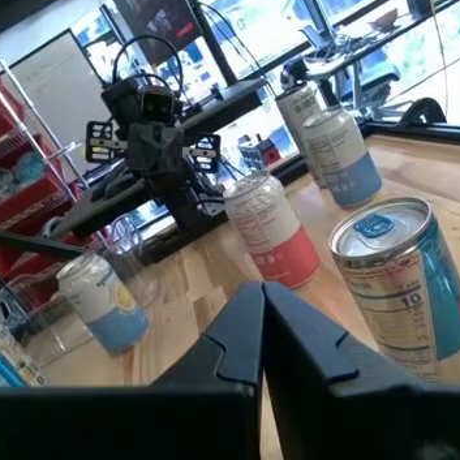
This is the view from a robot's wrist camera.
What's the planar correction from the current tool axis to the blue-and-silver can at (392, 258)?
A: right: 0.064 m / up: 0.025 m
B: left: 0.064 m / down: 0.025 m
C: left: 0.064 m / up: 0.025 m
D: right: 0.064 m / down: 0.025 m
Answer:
D
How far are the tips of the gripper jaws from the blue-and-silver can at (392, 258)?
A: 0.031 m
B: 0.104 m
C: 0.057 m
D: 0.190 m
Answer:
B
